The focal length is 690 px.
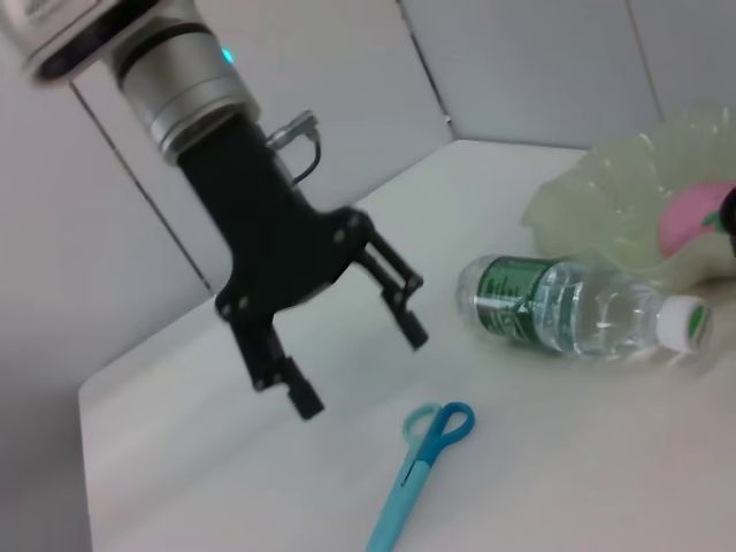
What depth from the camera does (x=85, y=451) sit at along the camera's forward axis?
696 mm

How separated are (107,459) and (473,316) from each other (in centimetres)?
38.3

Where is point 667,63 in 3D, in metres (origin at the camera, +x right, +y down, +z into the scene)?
(0.245, -0.180, 0.591)

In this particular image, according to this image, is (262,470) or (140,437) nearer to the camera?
(262,470)

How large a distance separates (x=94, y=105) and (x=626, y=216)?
0.60 metres

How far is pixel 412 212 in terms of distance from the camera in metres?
0.84

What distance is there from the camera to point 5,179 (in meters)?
0.79

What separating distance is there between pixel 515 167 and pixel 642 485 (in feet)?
1.66

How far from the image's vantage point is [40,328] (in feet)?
2.73

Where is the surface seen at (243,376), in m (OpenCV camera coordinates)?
(-0.128, 0.096, 0.674)

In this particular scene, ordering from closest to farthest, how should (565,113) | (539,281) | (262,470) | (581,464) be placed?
(581,464)
(539,281)
(262,470)
(565,113)

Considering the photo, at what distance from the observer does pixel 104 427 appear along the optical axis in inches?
28.51

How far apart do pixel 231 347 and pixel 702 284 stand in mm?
467

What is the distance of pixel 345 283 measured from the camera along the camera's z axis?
0.75 m

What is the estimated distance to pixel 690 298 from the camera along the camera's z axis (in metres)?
0.40

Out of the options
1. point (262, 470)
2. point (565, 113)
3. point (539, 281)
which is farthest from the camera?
point (565, 113)

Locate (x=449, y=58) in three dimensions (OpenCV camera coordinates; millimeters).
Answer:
(93, -280, 891)

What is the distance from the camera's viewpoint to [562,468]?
1.296ft

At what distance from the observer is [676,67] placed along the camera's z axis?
584 mm

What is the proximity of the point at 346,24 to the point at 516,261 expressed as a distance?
529 mm

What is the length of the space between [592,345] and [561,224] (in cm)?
14.0
